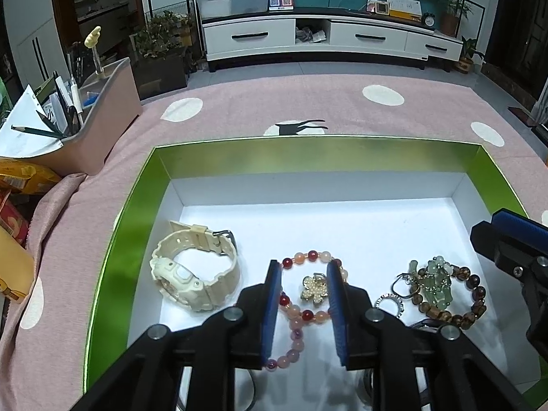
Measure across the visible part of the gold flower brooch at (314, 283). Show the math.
True span: about 2.2 cm
Edges: (314, 272), (314, 304)
Span in the image = 304 - 272 = 32 px
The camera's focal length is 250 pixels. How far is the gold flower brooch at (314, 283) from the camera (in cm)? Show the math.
Distance = focal length * true span / span in the image = 250 * 2.2 / 32 = 17.2 cm
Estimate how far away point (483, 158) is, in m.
0.175
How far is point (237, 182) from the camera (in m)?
0.198
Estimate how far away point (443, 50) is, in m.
1.541
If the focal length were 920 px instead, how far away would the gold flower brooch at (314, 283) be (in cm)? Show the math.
Distance = focal length * true span / span in the image = 920 * 2.2 / 32 = 63.3 cm
